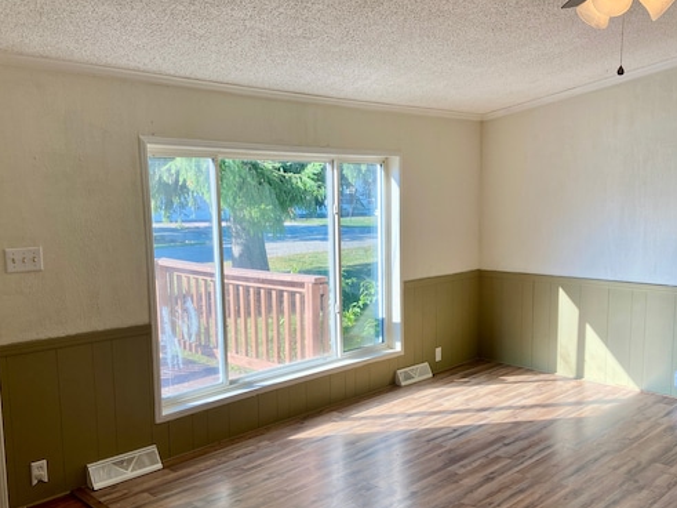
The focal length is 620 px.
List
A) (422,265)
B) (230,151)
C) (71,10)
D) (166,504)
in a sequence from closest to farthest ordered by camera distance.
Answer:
(71,10) < (166,504) < (230,151) < (422,265)

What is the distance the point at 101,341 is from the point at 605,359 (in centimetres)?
377

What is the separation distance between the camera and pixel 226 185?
155 inches

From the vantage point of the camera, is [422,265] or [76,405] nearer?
[76,405]

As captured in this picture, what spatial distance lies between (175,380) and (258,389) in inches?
21.6

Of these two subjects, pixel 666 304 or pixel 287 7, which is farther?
pixel 666 304

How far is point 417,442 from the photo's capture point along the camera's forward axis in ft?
12.3

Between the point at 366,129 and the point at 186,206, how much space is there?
1.59 meters

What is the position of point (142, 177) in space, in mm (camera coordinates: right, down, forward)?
(-1075, -418, 3440)

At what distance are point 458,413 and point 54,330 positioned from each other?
264 cm

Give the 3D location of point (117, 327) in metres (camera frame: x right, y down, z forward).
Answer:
(-1.20, 0.40, 3.38)

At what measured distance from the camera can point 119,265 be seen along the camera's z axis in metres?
3.38

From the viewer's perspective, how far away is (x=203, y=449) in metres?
3.73

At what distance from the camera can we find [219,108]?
149 inches

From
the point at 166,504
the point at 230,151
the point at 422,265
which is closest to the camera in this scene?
the point at 166,504

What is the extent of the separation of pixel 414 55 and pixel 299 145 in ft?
3.26

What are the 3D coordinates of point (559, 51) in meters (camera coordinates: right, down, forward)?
(1.38, -1.26, 3.89)

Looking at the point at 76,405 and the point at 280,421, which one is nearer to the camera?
the point at 76,405

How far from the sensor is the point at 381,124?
4.77 meters

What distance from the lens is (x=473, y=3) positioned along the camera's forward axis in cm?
297

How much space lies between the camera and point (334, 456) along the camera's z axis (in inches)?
141

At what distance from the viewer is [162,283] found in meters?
3.64

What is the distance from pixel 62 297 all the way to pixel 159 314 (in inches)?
23.3
